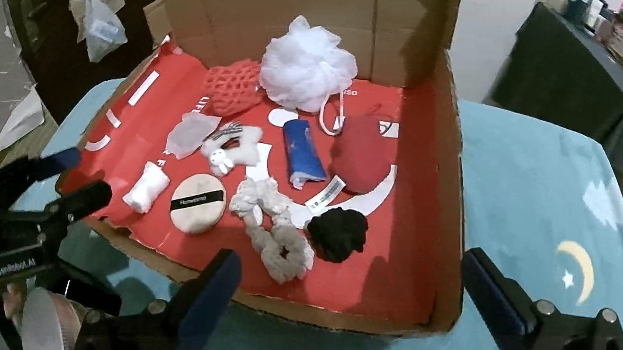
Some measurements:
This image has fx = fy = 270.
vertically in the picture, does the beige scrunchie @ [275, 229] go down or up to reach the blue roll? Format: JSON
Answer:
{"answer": "up"}
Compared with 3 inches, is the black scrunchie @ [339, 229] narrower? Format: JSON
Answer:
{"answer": true}
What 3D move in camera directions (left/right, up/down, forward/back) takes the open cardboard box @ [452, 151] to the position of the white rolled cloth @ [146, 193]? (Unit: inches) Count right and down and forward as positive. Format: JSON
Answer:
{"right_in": -10.0, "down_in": 1.3, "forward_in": 1.1}
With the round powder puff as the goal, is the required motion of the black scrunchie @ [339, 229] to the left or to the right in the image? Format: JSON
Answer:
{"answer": "left"}
